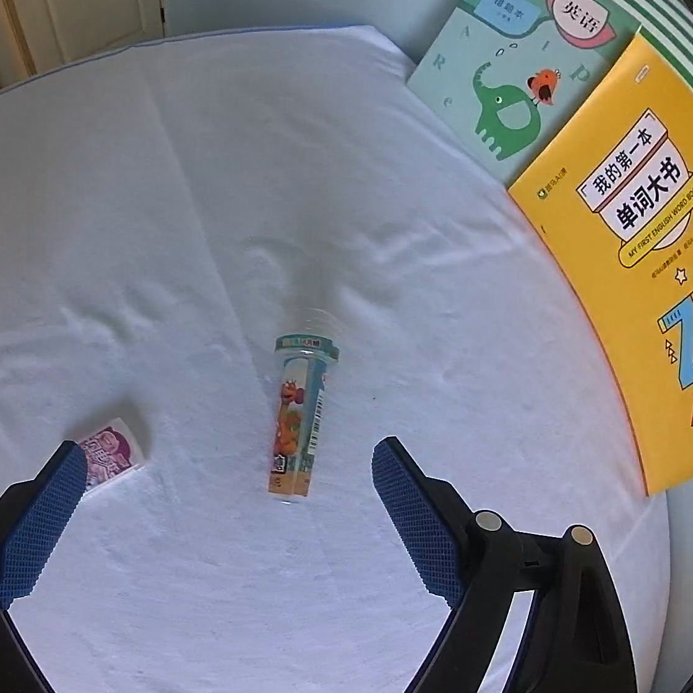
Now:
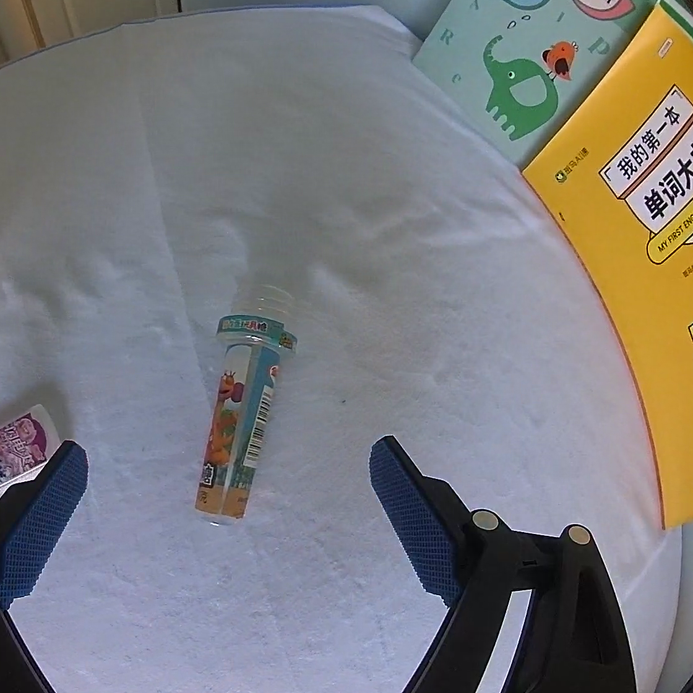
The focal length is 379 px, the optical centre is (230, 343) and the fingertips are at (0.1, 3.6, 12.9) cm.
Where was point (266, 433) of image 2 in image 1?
[320, 427]
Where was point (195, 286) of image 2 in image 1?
[245, 308]
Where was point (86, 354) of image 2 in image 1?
[155, 372]
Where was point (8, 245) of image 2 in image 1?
[59, 271]
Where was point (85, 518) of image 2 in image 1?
[168, 513]
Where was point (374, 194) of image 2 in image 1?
[383, 220]
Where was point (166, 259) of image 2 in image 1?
[218, 285]
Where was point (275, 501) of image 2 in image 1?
[330, 482]
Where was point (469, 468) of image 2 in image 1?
[475, 448]
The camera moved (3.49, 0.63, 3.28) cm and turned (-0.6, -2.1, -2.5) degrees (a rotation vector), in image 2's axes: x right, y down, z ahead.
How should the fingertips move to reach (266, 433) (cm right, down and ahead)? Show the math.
Match in image 1: (320, 427)
Lens distortion: small
With the camera's turn undone = (320, 427) rotated by (0.6, 2.1, 2.5) degrees = (331, 428)
Parallax in x = 331 - 266 = 65 px
Pixels from centre = 331 - 230 = 101 px
Depth = (focal length · move right - pixels from centre · move ahead) / parallax = (379 · 3.49 - 101 · 3.28) / 65 = (1322.71 - 331.28) / 65 = 991.43 / 65 = 15.3 cm
Right of the camera = (x - centre x) · depth / focal length = (266 - 230) · 15.3 / 379 = 1.5 cm
Down from the camera = (y - centre y) · depth / focal length = (433 - 343) · 15.3 / 379 = 3.6 cm
Offset = (right, down, depth) - fingertips = (1.5, 3.6, 15.3) - (0.1, 3.6, 12.9) = (1.4, 0.0, 2.4) cm
Between the fingers? no
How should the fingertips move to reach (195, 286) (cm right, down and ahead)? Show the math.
Match in image 1: (245, 308)
Lens distortion: small
With the camera's turn undone = (245, 308) rotated by (0.6, 2.1, 2.5) degrees = (261, 305)
Parallax in x = 261 - 195 = 66 px
Pixels from centre = 261 - 230 = 31 px
Depth = (focal length · move right - pixels from centre · move ahead) / parallax = (379 · 3.49 - 31 · 3.28) / 66 = (1322.71 - 101.68) / 66 = 1221.03 / 66 = 18.5 cm
Right of the camera = (x - centre x) · depth / focal length = (195 - 230) · 18.5 / 379 = -1.7 cm
Down from the camera = (y - centre y) · depth / focal length = (286 - 343) · 18.5 / 379 = -2.8 cm
Offset = (right, down, depth) - fingertips = (-1.7, -2.8, 18.5) - (0.1, 3.6, 12.9) = (-1.8, -6.4, 5.6) cm
Between the fingers? no
